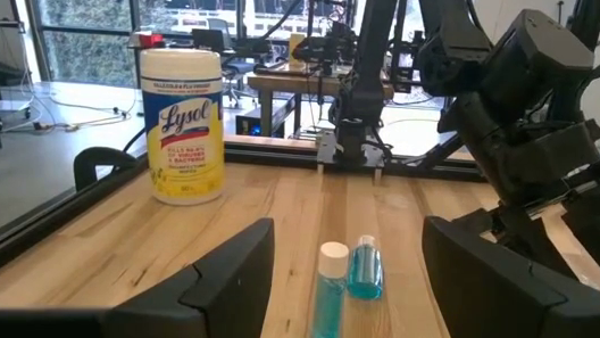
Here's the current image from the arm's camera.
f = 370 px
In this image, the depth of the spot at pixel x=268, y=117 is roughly 2.026 m.
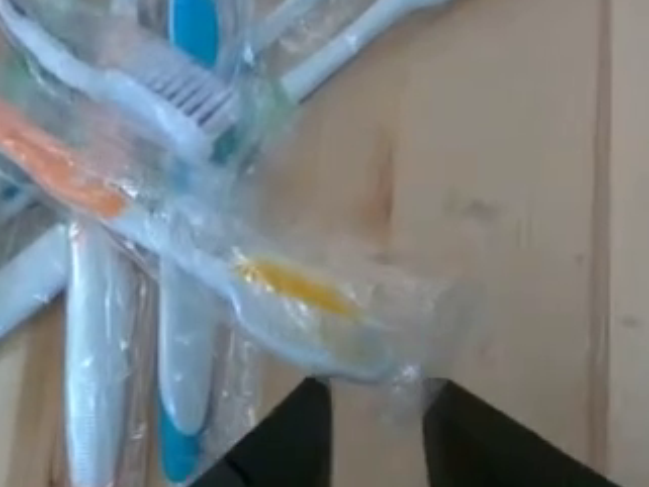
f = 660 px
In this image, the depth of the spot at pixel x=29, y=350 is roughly 0.160 m.
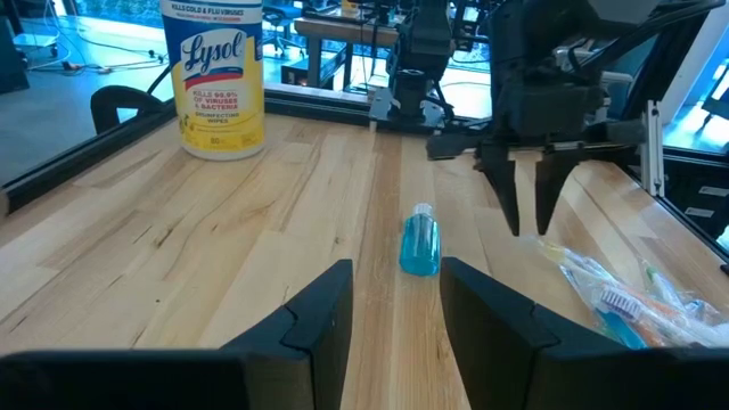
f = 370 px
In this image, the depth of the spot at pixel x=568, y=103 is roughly 0.274 m.
